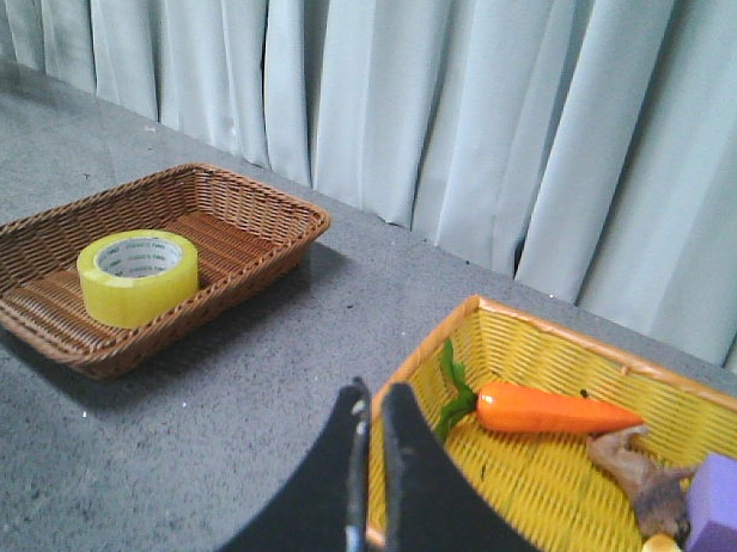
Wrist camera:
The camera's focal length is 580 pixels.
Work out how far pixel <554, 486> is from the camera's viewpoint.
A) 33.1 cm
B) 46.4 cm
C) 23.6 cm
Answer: B) 46.4 cm
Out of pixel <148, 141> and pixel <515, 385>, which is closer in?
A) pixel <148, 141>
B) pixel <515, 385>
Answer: B) pixel <515, 385>
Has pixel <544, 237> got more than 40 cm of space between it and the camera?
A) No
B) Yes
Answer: B) Yes
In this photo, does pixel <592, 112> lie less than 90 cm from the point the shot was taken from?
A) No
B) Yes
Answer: B) Yes
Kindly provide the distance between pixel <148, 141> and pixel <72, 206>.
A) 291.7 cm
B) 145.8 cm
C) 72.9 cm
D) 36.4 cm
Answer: D) 36.4 cm
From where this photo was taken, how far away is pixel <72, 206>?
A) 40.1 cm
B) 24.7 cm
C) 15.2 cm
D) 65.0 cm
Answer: D) 65.0 cm
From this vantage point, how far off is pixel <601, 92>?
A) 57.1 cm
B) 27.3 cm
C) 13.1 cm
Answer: A) 57.1 cm
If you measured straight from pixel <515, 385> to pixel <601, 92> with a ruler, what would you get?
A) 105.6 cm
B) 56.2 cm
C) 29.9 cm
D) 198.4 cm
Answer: C) 29.9 cm
